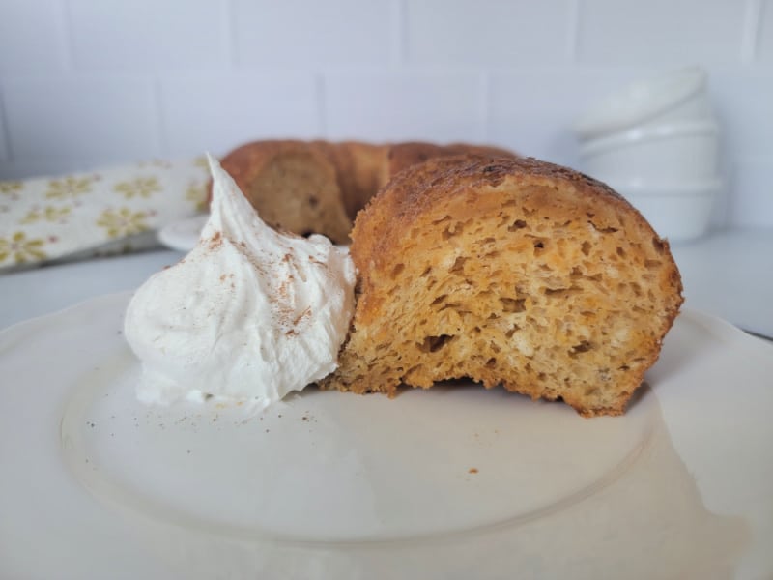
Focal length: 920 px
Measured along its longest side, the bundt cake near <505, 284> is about 9.0 centimeters.
